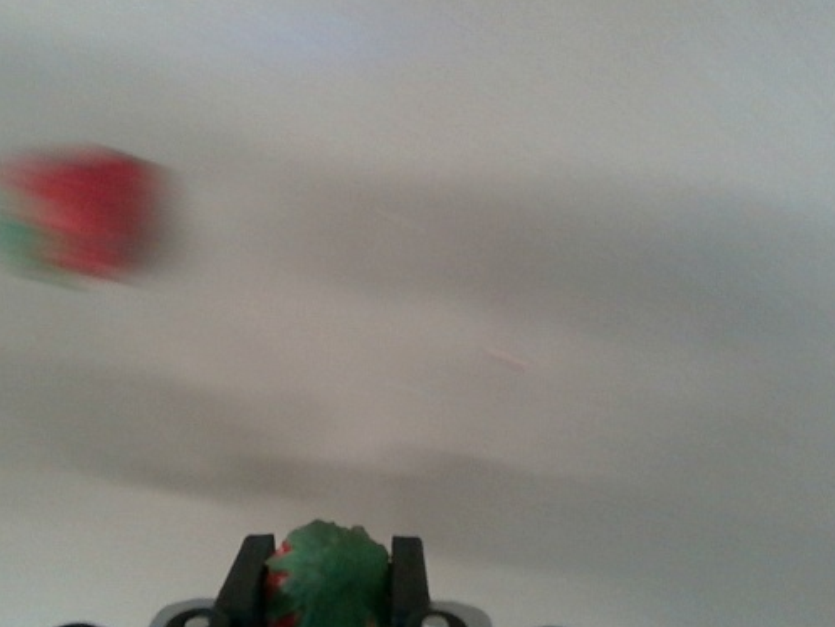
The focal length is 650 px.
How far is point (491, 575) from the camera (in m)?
0.220
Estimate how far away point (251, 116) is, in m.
0.167
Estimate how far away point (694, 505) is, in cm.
20.8
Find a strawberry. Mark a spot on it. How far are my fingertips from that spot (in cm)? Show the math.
Where the fingertips would meet: pixel (336, 575), depth ≈ 16.4 cm
Strawberry: pixel (328, 575), depth ≈ 13.2 cm
Forward = object depth - fingertip depth = 13.2 - 16.4 = -3.2 cm
Right of the fingertips ≈ 0.1 cm
Down from the fingertips ≈ -1.2 cm
Straight-line distance = √(forward² + right² + down²) = √((-3.2)² + 0.1² + (-1.2)²) = 3.4 cm
